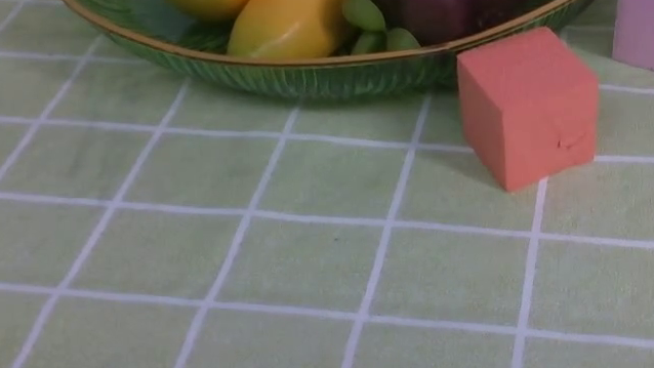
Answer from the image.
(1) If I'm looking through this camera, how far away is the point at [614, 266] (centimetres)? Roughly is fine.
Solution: Roughly 28 cm.
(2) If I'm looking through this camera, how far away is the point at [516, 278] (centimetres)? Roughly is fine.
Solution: Roughly 28 cm.
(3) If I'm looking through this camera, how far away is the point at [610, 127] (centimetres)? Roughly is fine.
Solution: Roughly 32 cm.
